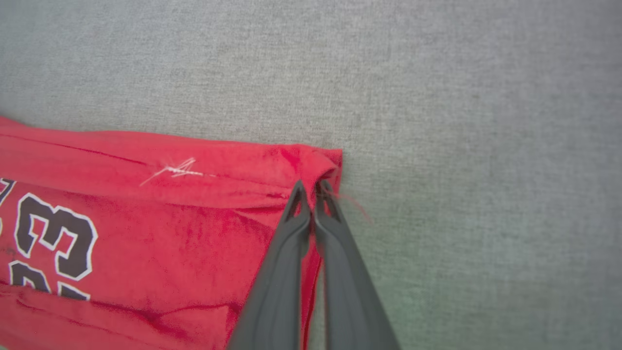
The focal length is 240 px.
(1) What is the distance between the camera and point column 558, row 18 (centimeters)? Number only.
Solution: 12.5
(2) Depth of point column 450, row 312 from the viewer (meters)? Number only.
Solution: 0.108
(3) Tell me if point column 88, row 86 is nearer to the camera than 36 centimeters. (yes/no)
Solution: Yes
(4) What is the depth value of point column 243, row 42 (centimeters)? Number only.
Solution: 15.3
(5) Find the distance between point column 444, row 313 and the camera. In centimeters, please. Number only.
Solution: 10.9
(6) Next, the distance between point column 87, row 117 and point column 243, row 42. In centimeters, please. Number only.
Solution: 12.4
